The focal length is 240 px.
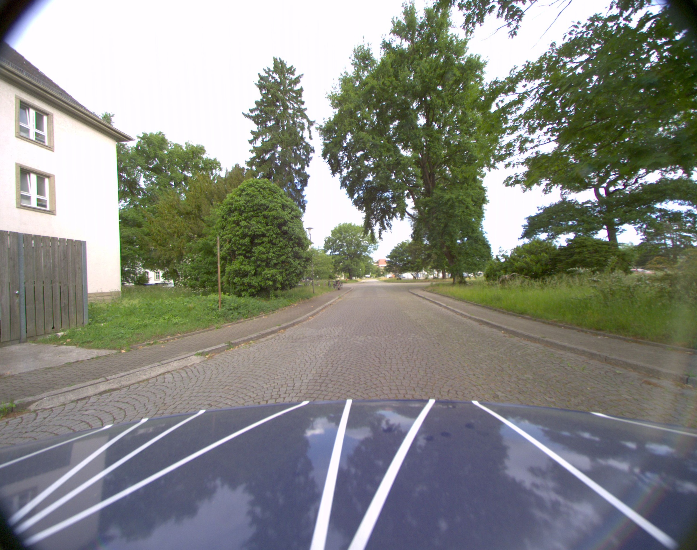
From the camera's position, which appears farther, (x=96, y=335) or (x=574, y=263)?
(x=574, y=263)

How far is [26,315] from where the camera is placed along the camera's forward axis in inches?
224

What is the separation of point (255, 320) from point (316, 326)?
97.1 inches

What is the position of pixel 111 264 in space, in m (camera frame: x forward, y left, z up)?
(16.51, 16.07, 0.92)

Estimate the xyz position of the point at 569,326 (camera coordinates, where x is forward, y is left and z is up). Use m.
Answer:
(6.56, -5.90, -1.32)

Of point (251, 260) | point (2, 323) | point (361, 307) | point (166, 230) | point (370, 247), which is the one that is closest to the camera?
point (2, 323)

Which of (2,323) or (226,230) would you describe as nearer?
(2,323)

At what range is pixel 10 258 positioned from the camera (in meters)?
5.40

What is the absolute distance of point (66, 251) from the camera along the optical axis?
6458 millimetres

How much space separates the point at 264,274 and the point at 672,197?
24.5 m

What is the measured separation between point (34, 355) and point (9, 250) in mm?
2388

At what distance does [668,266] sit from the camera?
311 inches

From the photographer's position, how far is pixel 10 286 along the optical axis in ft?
17.7

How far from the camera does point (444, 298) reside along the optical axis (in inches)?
637

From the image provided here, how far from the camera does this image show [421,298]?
17830 mm

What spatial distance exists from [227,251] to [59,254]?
605 cm

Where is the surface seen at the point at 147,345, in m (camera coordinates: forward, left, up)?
(5.89, 4.87, -1.63)

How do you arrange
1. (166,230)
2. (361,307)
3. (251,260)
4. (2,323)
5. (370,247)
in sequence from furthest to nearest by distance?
(370,247) → (166,230) → (361,307) → (251,260) → (2,323)

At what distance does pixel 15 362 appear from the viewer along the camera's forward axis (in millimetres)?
4922

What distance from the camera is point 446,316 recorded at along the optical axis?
33.1ft

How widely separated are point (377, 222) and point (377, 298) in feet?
59.6

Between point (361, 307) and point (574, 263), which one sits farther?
point (574, 263)

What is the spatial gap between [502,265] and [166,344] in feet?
64.4
